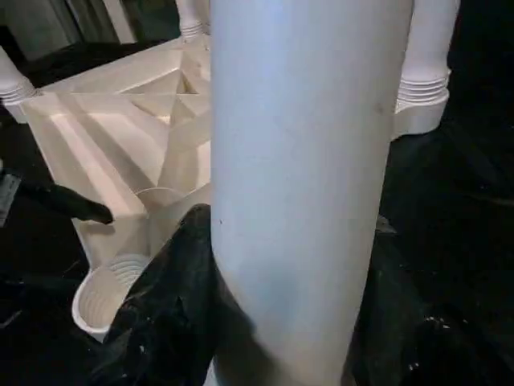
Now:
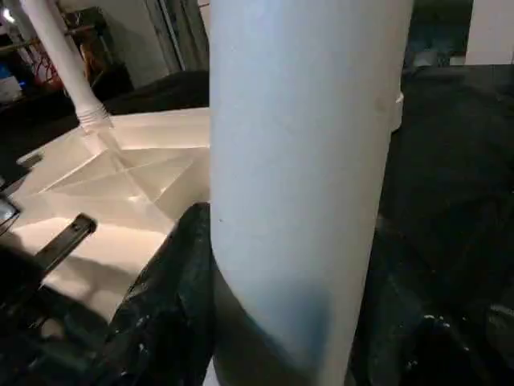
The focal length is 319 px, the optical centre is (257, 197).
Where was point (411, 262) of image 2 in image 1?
on the gripper
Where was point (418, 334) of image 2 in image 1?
on the gripper
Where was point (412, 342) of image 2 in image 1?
on the gripper
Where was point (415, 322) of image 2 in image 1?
on the gripper
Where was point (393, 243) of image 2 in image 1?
on the gripper
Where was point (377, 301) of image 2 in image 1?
on the gripper
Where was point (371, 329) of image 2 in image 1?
on the gripper
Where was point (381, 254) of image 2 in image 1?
on the gripper
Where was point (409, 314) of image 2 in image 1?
on the gripper
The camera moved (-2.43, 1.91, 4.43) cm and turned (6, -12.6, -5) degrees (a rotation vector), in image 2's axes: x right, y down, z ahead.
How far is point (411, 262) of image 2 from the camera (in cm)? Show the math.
In image 1: it moves with the camera, so can't triangulate
Depth: about 7.2 cm
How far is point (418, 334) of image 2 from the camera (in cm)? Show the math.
In image 1: it moves with the camera, so can't triangulate
Depth: about 6.1 cm
